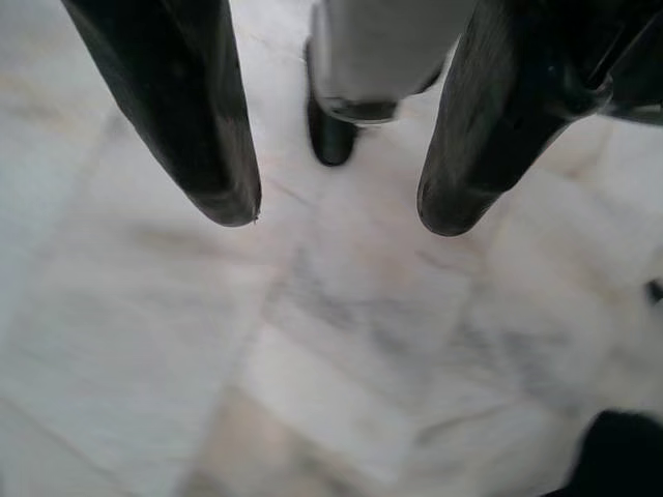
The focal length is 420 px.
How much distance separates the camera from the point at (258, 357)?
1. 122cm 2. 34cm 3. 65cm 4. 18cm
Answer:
3
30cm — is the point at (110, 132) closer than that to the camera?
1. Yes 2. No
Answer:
2
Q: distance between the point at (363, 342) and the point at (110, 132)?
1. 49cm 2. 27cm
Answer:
1
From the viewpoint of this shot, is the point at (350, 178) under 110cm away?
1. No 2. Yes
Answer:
2
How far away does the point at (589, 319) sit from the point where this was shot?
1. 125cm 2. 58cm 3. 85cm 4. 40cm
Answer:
3
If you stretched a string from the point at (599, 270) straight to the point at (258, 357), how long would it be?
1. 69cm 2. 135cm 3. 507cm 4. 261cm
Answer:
1
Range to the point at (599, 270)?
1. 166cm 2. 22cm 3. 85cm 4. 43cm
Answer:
3
